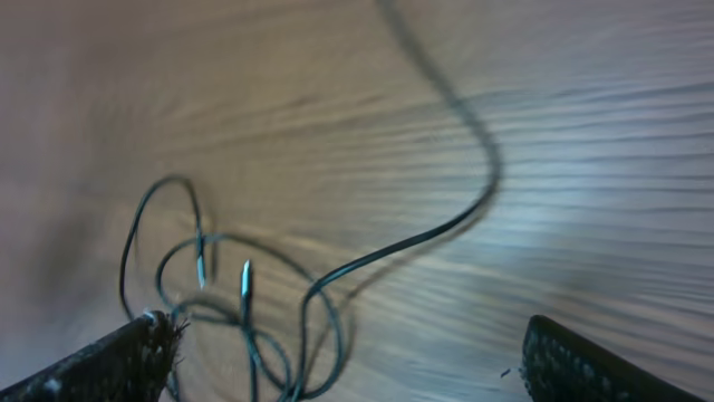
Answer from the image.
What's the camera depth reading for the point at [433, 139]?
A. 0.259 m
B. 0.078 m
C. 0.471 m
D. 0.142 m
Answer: A.
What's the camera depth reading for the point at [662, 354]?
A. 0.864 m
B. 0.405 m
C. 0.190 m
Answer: C.
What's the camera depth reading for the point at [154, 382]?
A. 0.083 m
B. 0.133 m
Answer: A.
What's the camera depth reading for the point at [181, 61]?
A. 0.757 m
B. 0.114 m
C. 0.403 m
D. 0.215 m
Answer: C.
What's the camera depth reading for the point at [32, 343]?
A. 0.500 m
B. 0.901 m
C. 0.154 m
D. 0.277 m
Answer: A.
